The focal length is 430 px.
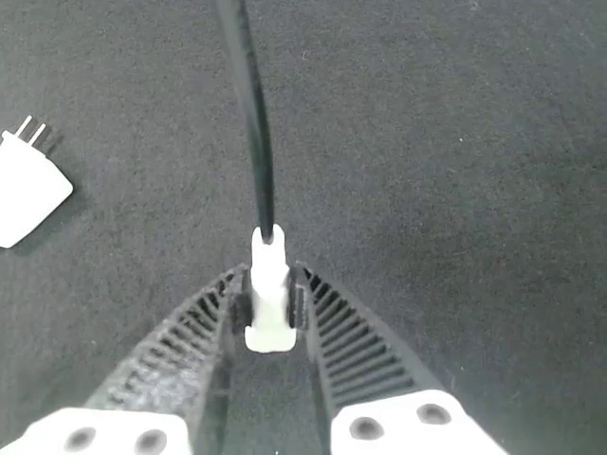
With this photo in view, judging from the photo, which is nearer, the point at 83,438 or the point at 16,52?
the point at 83,438

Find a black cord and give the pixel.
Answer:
(248,114)

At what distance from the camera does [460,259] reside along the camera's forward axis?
194 millimetres

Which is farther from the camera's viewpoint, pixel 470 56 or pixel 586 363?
pixel 470 56

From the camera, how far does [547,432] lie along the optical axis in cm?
16.7

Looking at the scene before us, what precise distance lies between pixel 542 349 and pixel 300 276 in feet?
0.39

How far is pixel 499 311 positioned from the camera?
0.604 ft

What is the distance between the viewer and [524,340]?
0.587 ft

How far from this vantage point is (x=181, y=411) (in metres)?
0.08

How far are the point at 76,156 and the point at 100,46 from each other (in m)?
0.08

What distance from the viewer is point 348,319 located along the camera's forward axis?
0.10m

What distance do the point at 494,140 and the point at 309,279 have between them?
0.14 metres

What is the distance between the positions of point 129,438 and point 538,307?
170 millimetres

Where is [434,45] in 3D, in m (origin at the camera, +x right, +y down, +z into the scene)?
(0.073, -0.095, 0.232)

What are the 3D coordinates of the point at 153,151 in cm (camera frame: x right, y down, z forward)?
(-8.0, -4.0, 23.8)

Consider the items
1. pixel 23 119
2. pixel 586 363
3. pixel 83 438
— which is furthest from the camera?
pixel 23 119

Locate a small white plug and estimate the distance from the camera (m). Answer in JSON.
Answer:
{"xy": [268, 303], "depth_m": 0.127}

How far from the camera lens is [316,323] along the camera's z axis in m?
0.11

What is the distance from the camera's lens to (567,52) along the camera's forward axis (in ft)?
0.72
